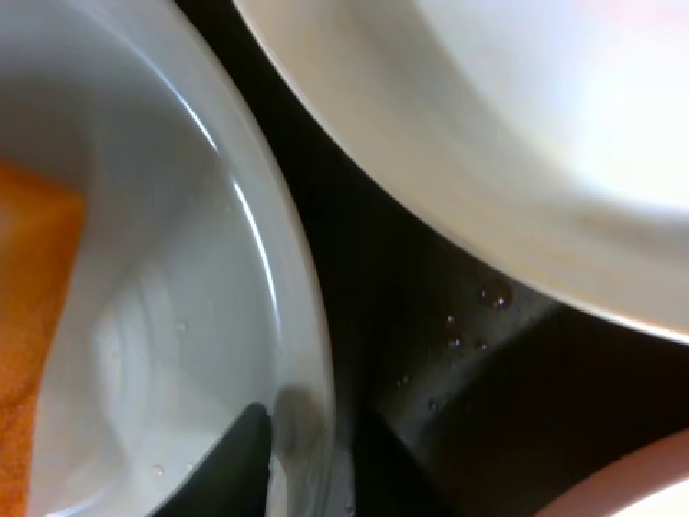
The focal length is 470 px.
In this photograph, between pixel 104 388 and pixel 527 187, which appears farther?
pixel 104 388

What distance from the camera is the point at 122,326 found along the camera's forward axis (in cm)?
10.6

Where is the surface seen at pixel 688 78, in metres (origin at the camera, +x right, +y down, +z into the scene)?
(0.057, -0.030, 0.082)

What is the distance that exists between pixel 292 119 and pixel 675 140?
0.224 feet

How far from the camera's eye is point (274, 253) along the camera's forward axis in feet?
0.313

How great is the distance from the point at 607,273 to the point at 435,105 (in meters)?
0.041

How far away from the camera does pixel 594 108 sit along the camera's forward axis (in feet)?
0.277

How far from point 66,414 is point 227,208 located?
0.223ft

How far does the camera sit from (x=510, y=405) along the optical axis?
0.324 feet

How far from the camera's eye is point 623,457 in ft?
0.315

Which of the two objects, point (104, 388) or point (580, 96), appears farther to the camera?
point (104, 388)

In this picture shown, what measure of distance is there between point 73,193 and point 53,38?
3.3 centimetres

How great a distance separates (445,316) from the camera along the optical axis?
9.7 centimetres

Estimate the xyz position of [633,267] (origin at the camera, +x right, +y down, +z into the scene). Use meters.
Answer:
(0.049, 0.002, 0.082)

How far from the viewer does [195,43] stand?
0.290ft

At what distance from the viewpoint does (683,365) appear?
0.303ft

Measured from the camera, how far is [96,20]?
0.297 ft

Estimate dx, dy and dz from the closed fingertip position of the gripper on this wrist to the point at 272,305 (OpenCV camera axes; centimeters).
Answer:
(-0.8, -2.5, 0.4)

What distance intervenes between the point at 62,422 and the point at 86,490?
0.065 ft

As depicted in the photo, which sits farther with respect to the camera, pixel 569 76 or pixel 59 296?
pixel 59 296

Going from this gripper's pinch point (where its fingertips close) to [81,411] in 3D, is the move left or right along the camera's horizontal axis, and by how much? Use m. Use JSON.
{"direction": "left", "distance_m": 0.058}

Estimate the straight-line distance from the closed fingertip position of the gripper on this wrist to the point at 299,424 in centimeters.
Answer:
0.4

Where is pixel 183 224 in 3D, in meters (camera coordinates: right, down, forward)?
(-0.035, -0.007, 0.099)
